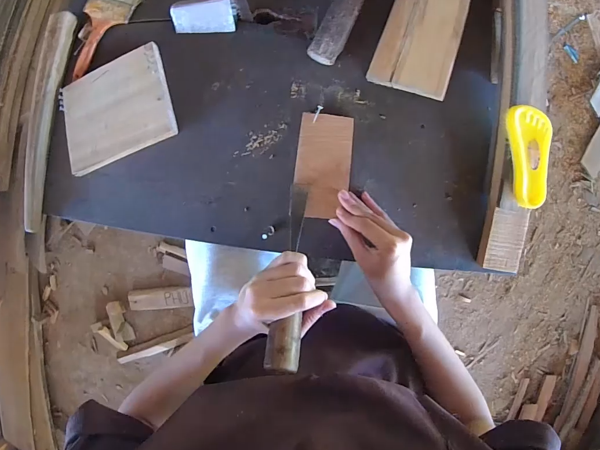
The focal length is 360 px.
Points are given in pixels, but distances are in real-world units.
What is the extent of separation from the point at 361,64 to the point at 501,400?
57.26 inches

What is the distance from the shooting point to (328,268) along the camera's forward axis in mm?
810

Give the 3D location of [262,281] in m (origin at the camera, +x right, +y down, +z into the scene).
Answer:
(-0.037, 0.057, 0.356)

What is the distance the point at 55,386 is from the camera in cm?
120.3

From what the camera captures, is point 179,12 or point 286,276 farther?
point 179,12

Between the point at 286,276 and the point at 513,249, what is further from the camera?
the point at 513,249

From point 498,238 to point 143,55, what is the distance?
21.29 inches

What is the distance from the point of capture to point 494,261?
0.43 metres

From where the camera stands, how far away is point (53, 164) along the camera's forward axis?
0.47 meters

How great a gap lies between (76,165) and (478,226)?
58.6 centimetres

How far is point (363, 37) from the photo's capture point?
441 millimetres

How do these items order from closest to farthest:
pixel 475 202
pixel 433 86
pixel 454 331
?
pixel 433 86 → pixel 475 202 → pixel 454 331

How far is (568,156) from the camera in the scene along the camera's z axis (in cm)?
120.3

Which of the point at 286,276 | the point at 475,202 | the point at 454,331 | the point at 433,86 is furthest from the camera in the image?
the point at 454,331

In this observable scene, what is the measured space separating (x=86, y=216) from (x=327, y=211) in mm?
363

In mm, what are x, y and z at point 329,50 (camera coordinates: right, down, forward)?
(39, -226, 420)

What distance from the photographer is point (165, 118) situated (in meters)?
0.44

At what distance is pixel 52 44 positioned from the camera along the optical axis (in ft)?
1.32

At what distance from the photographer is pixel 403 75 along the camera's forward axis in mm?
415

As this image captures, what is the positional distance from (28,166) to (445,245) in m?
0.64

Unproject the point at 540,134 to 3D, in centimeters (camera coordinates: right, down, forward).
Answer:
(29.1, -10.5, 34.7)

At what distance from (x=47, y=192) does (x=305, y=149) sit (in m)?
0.43

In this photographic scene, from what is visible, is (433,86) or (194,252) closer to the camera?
(433,86)
